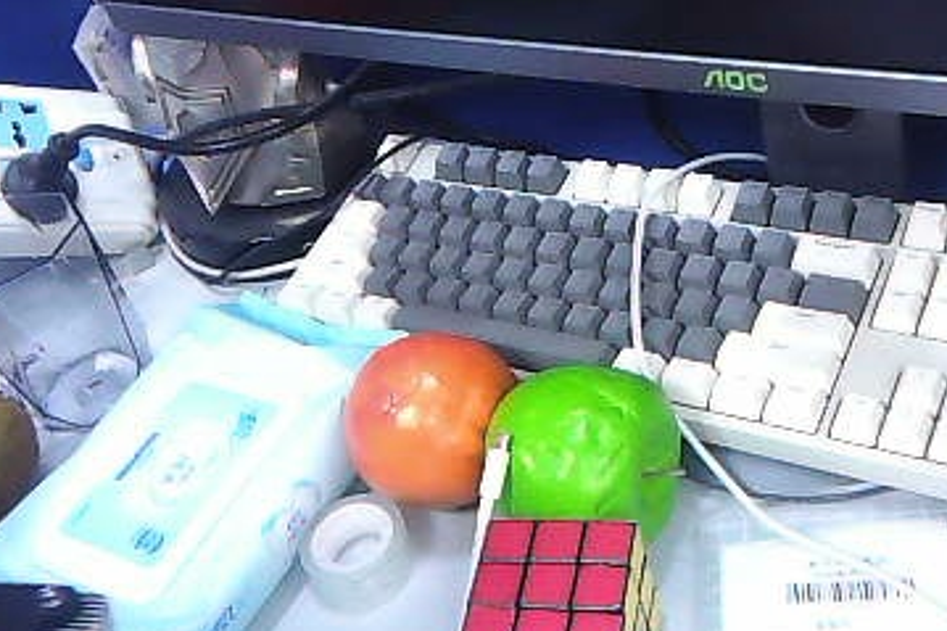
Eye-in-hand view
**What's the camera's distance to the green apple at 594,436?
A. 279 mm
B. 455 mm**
B

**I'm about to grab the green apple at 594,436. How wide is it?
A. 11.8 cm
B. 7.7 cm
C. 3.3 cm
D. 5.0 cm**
B

